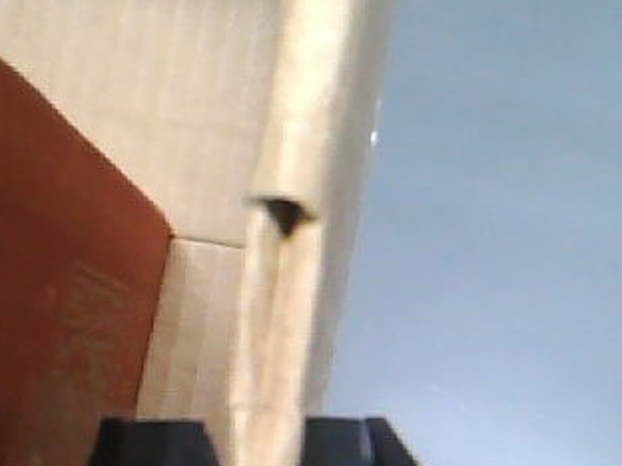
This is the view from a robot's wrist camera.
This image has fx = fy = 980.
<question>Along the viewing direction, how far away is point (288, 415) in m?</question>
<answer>0.100 m.</answer>
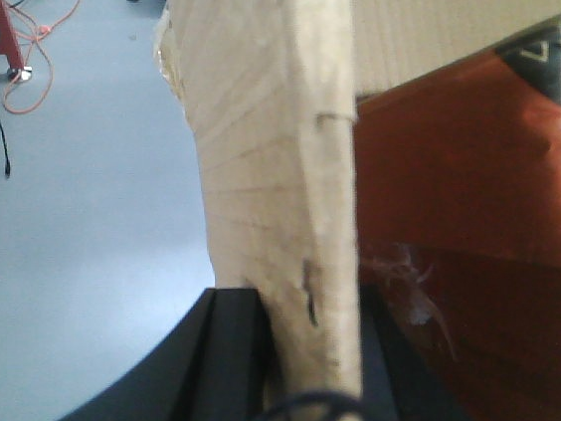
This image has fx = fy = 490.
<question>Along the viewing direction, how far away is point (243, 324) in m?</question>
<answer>0.093 m.</answer>
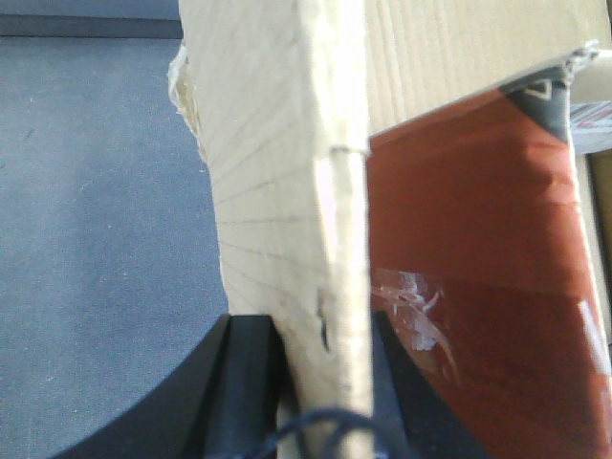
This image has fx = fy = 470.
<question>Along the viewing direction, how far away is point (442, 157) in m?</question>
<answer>0.144 m.</answer>
